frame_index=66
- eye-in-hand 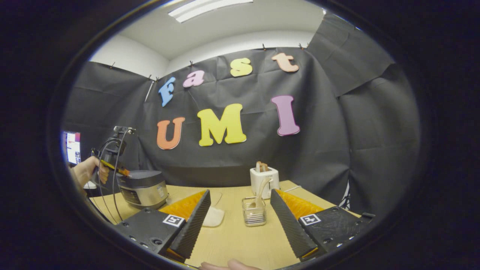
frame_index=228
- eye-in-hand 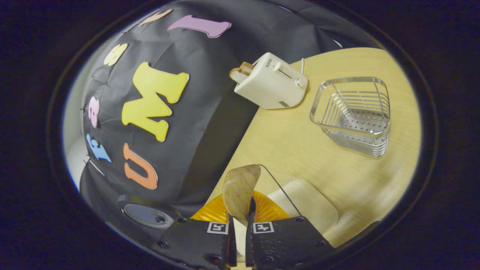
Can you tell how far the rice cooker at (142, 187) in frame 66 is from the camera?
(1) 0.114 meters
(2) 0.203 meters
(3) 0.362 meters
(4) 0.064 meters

(3)

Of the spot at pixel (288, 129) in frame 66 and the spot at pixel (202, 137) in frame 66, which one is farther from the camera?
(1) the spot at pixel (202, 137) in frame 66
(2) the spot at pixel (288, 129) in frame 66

(1)

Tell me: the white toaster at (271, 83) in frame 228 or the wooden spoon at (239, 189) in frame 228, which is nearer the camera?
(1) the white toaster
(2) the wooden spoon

(2)

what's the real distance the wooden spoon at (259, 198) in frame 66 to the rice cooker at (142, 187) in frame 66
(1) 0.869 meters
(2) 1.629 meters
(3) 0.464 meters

(3)

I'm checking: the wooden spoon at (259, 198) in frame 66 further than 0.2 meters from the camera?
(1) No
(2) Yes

(2)

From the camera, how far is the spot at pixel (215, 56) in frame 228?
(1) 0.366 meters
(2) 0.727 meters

(1)

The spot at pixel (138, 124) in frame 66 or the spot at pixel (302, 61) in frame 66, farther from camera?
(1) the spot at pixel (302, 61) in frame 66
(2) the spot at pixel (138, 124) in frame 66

(2)

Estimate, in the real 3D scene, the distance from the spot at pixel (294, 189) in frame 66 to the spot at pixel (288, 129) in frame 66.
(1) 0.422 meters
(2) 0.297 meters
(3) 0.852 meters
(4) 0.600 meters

(1)

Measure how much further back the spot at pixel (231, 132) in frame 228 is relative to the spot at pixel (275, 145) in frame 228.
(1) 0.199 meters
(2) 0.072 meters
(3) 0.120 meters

(1)

